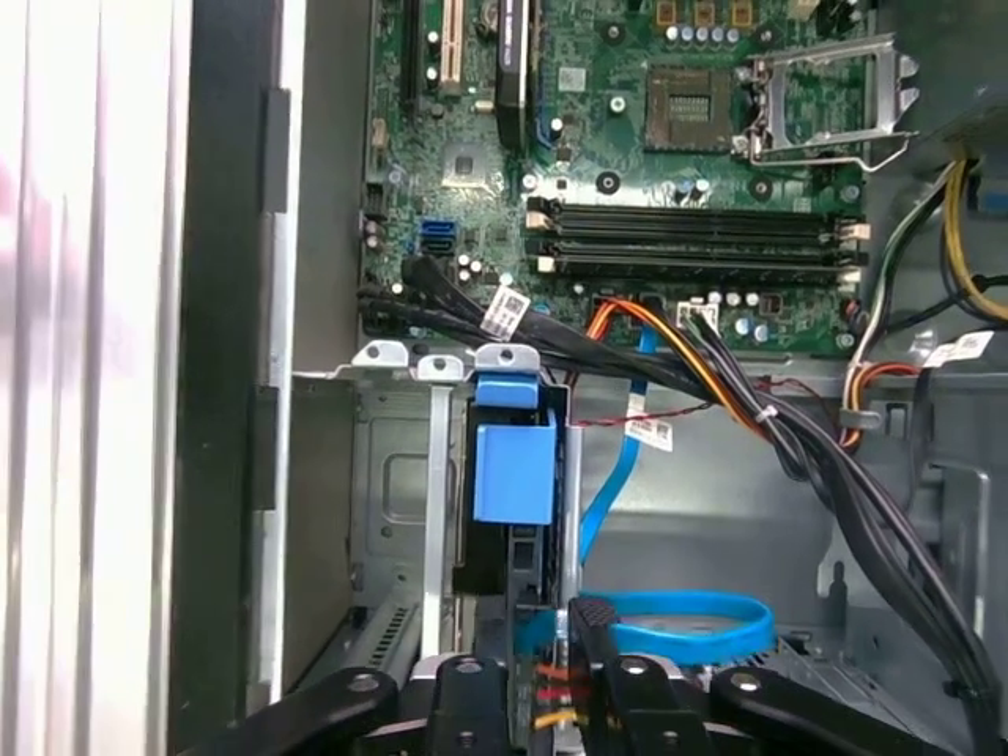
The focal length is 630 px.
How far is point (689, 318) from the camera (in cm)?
27.9
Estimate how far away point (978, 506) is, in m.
0.218
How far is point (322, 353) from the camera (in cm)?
25.3
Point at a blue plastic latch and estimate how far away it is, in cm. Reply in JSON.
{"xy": [515, 455], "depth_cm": 16.8}
